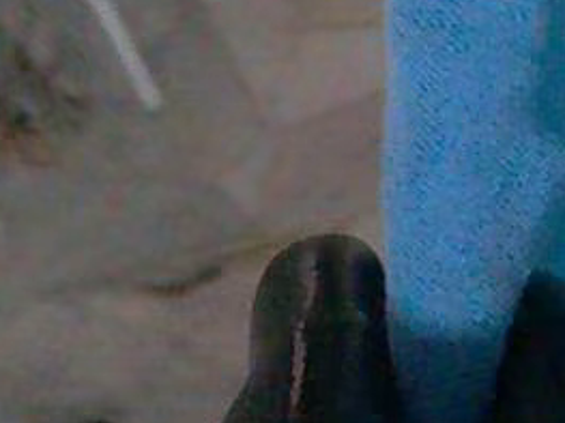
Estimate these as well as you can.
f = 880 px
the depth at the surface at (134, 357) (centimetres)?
Roughly 83.9 centimetres.
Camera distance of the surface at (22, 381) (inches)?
Roughly 34.1 inches.
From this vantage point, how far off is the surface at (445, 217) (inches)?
Roughly 2.7 inches.
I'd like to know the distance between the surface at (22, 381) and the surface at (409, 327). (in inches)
Roughly 33.7 inches.
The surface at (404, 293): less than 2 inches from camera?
No.
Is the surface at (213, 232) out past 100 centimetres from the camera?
No.
